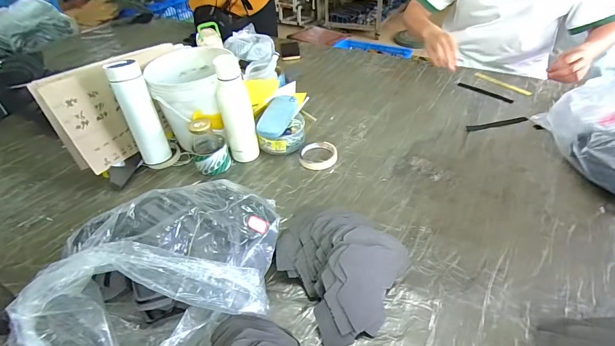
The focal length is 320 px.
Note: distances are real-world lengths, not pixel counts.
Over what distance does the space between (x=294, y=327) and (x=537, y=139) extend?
67.8 cm

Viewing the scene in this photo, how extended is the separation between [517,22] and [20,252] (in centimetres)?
128.8

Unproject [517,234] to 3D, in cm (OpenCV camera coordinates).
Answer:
(36.8, 10.7, 55.8)

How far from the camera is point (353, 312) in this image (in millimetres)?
456

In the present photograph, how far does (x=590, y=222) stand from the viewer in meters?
0.559

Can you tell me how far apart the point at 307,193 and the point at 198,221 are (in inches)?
11.37

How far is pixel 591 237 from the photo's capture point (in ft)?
1.761

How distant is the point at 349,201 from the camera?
2.138 feet

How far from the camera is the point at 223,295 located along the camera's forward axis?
407mm

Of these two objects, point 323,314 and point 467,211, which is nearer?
point 323,314

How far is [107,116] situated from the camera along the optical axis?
0.739 meters

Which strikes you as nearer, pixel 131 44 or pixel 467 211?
pixel 467 211

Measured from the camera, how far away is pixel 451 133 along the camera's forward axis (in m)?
0.783

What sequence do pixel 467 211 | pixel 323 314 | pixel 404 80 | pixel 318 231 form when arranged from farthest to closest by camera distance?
pixel 404 80, pixel 467 211, pixel 318 231, pixel 323 314

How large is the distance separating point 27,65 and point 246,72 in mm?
969

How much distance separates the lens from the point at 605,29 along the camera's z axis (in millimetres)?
881

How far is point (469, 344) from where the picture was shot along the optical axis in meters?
0.433

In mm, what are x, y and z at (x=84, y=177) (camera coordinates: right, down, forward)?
(-520, 10, 744)

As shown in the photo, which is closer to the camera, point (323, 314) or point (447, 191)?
point (323, 314)

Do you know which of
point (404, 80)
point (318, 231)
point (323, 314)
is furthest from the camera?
point (404, 80)

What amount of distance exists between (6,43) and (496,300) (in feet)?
8.069

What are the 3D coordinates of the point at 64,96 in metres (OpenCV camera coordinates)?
(-0.506, -0.160, 0.664)

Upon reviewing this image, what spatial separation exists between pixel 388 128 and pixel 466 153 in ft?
0.647
